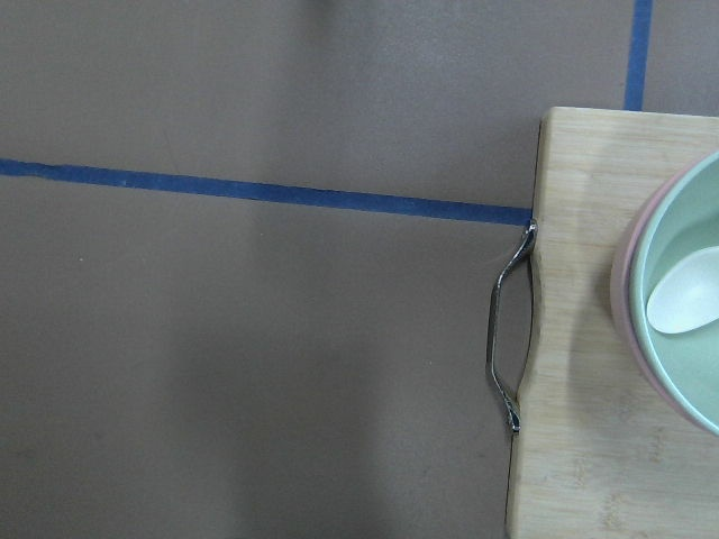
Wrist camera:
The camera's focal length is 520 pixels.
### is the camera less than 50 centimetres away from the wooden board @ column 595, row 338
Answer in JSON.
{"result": true}

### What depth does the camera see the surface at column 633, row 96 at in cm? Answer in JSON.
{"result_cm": 29.4}

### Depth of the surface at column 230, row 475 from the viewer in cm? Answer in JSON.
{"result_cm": 30.6}

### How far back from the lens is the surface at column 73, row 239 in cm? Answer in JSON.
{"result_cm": 31.1}

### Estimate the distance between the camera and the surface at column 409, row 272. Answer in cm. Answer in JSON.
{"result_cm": 30.1}

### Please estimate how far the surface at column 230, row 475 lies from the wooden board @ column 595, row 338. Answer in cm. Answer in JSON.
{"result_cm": 22.2}

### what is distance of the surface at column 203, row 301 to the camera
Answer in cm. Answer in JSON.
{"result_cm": 30.7}

